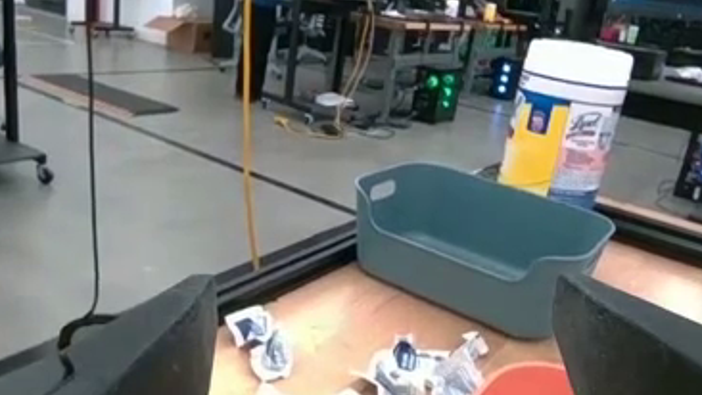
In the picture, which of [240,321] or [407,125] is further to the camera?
[407,125]

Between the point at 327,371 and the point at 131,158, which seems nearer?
the point at 327,371

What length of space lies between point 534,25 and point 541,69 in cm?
451.8

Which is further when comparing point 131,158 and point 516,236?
point 131,158

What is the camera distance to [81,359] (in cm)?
7.2

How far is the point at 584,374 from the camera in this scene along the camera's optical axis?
0.098 meters

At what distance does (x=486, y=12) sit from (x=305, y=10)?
1.431m

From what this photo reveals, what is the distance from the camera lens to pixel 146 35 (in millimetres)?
5431

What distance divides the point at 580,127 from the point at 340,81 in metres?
4.103

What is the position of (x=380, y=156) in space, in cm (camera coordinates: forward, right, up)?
(375.4, 17.4, 24.9)

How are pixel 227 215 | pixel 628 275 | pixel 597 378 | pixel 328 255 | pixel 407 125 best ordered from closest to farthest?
pixel 597 378 < pixel 328 255 < pixel 628 275 < pixel 227 215 < pixel 407 125

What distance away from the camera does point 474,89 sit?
18.299ft

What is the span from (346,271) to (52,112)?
3.662 meters

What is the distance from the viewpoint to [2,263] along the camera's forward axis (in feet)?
6.737

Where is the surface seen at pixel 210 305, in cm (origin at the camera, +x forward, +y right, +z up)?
(10.2, -2.3, -1.8)

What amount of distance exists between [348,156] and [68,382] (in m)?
3.618

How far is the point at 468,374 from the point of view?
1.359ft

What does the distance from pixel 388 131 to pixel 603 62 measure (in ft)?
12.450

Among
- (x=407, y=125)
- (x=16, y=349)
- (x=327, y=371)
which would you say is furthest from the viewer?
(x=407, y=125)

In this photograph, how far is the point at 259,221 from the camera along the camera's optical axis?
104.92 inches

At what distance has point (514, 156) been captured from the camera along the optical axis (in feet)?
2.118

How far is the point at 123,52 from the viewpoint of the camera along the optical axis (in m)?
5.182

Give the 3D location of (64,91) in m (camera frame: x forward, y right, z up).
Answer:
(4.161, -1.971, 0.731)
